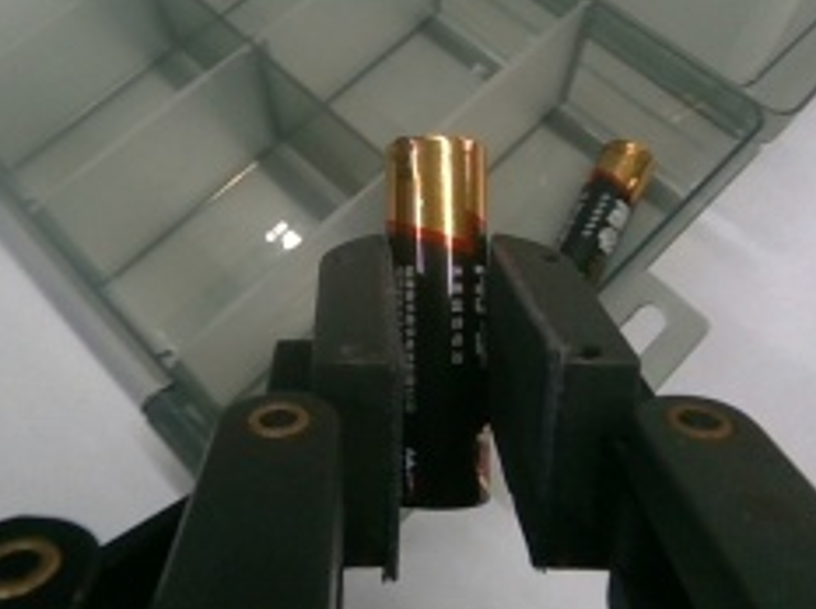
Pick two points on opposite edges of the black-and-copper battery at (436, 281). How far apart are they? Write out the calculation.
Real span ≈ 4.4 cm
Edges: (435, 137), (439, 505)
Span in the image = sqrt((439 - 435)^2 + (505 - 137)^2) = 368 px
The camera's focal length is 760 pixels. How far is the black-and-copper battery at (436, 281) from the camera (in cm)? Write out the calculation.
Depth = focal length * real span / span in the image = 760 * 4.4 / 368 = 9.1 cm
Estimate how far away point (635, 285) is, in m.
0.15
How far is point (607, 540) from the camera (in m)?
0.07
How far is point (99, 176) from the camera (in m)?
0.17
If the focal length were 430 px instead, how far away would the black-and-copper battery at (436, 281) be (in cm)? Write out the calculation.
Depth = focal length * real span / span in the image = 430 * 4.4 / 368 = 5.1 cm
